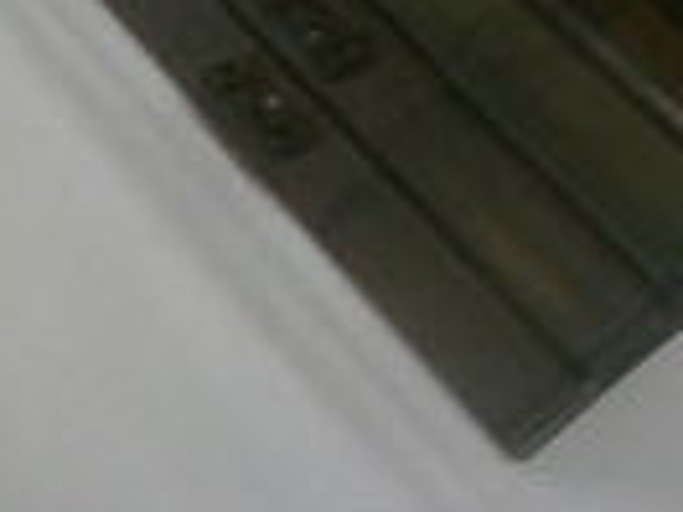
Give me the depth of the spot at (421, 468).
It's roughly 295 mm from the lens.
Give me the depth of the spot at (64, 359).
It's roughly 263 mm from the lens.
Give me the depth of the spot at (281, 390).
It's roughly 288 mm from the lens.
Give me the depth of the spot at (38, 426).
It's roughly 250 mm from the lens.
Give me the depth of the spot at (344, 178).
It's roughly 311 mm from the lens.
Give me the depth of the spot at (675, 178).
It's roughly 259 mm from the lens.
